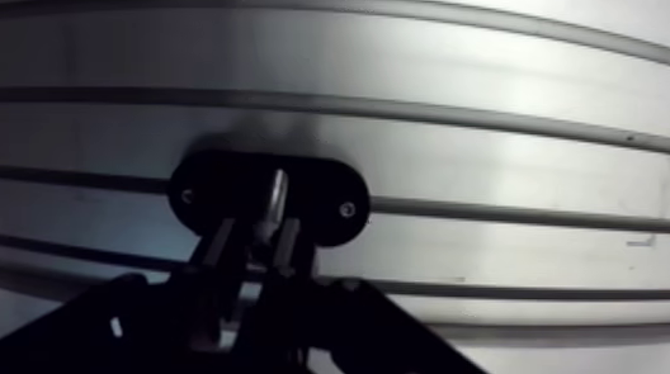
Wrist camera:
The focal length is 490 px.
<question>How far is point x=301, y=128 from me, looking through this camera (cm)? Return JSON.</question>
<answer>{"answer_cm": 23.8}</answer>
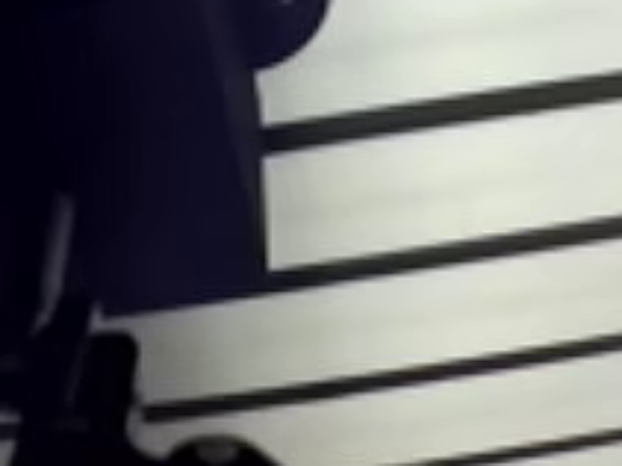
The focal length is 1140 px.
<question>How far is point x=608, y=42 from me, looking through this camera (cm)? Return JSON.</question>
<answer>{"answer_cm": 27.9}</answer>
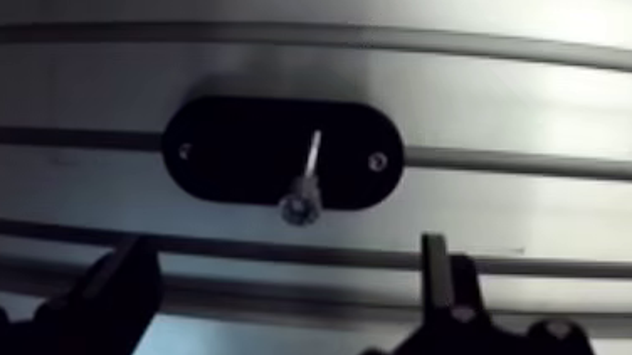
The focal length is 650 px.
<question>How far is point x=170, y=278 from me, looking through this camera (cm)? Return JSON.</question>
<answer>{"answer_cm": 31.0}</answer>
